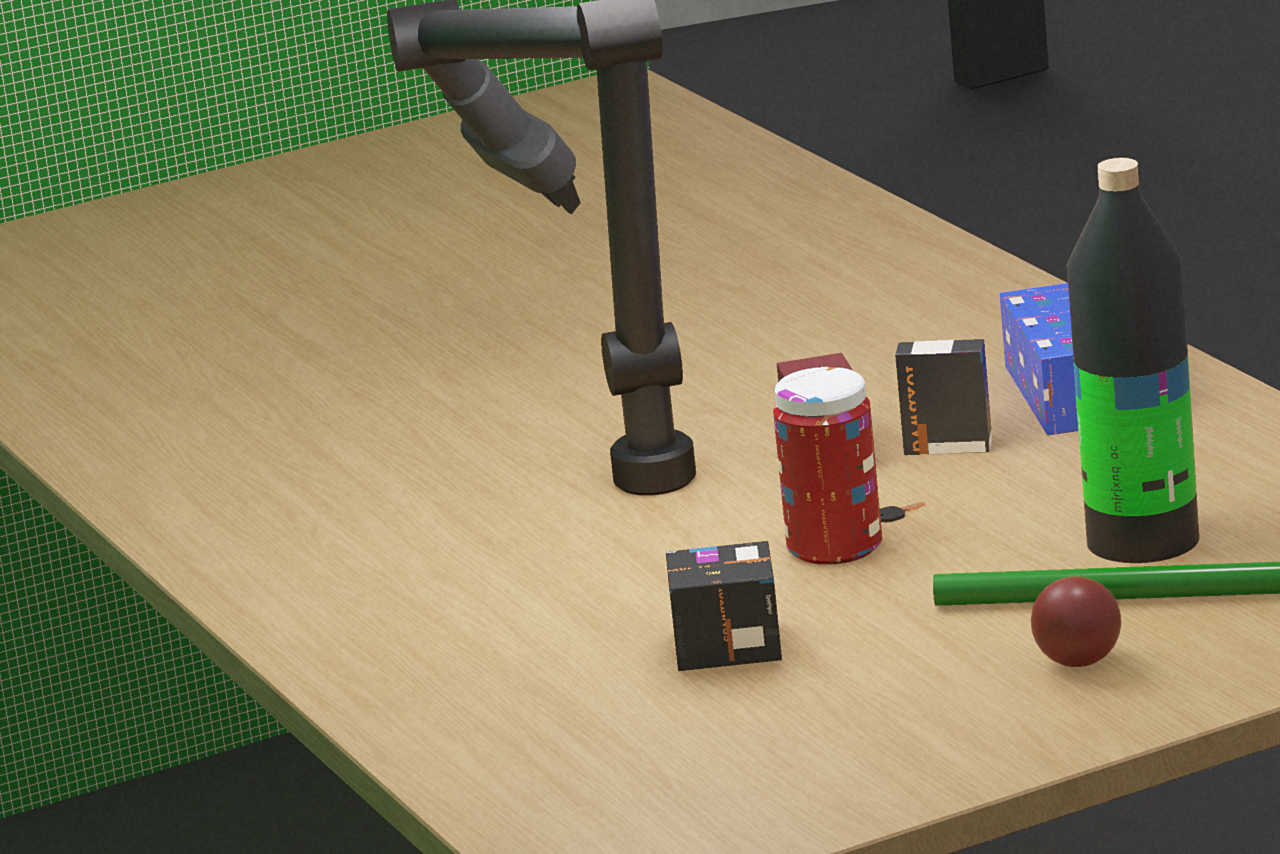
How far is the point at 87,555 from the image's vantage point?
481.1cm

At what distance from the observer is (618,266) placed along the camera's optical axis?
3.757 meters

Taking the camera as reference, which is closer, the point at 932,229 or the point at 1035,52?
the point at 932,229

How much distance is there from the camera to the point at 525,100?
15.932 ft

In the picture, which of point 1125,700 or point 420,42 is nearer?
point 1125,700

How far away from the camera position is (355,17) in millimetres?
4767

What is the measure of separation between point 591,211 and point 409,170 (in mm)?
257

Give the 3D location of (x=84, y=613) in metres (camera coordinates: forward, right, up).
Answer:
(4.829, -0.574, -0.193)

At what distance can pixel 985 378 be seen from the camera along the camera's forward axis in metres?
3.836

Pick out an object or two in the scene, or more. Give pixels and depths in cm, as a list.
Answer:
- jar (827,466): 363.1 cm

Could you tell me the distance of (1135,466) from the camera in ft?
11.746

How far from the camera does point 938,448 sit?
12.641ft

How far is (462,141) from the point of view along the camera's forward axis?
475.1 cm

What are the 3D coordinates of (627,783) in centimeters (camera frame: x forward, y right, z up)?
(334.6, -0.9, -25.5)

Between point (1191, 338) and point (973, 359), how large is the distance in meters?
1.996

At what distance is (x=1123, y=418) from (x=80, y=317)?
1.211 m

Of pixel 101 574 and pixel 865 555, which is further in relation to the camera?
pixel 101 574

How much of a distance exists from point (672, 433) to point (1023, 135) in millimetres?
2794
